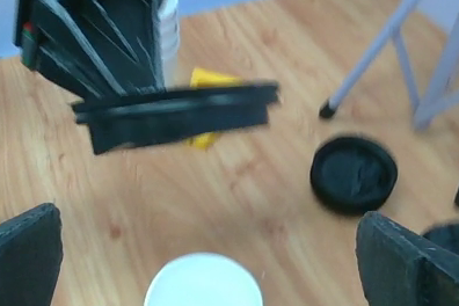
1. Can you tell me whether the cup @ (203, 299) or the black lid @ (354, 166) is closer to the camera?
The cup, by the look of it.
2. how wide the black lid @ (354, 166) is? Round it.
Maybe 0.09 m.
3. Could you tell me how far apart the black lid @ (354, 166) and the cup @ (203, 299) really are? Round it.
0.25 m or so.
